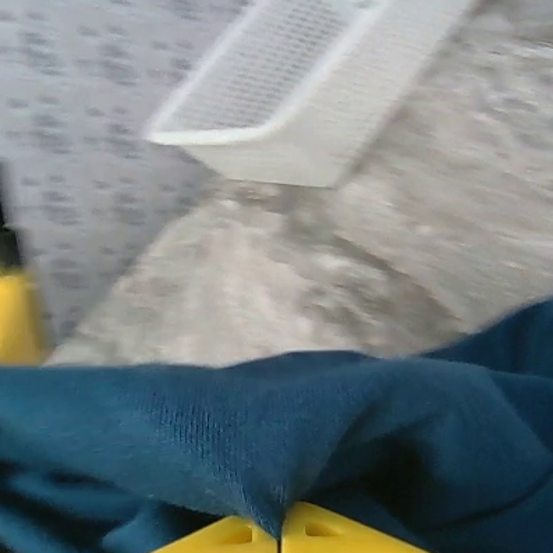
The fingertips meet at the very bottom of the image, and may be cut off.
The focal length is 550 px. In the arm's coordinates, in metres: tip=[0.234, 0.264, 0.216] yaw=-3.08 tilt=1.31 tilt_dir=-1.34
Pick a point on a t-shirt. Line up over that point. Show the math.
T-shirt: at (243, 424)
Going straight down, the gripper lands at: (278, 532)
Offset right in the picture: about 0.007 m (measured parallel to the ground, though from here the point appears left of the landing spot)
Offset up in the picture: about 0.009 m
Picture right, in the arm's axes = (cos(yaw), sin(yaw)) = (cos(-3.08), sin(-3.08)) = (-0.998, -0.062)
Picture up, in the arm's axes = (-sin(yaw), cos(yaw)) = (0.062, -0.998)
Move = offset right * picture right + offset up * picture up = 0.007 * (-0.998, -0.062) + 0.009 * (0.062, -0.998) = (-0.006, -0.009) m
Target = tip + move = (0.234, 0.264) + (-0.006, -0.009) = (0.228, 0.255) m
Length of the move = sqrt((-0.006)^2 + (-0.009)^2) = 0.011 m
Lined up already (within 0.02 m)? 0.011 < 0.02, so yes
